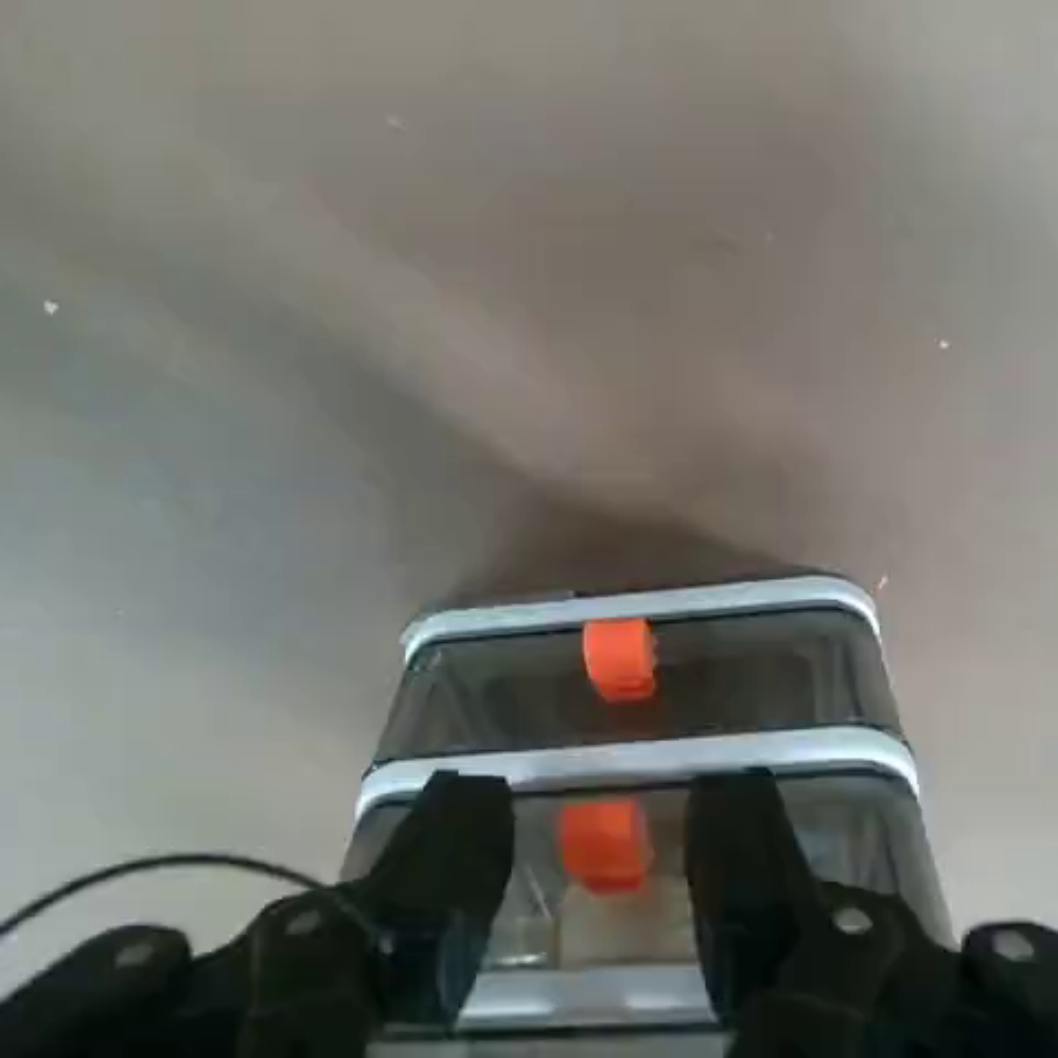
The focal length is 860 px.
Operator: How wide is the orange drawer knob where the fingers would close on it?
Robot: I'd put it at 1.7 cm.
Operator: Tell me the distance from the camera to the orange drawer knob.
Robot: About 16.1 cm.
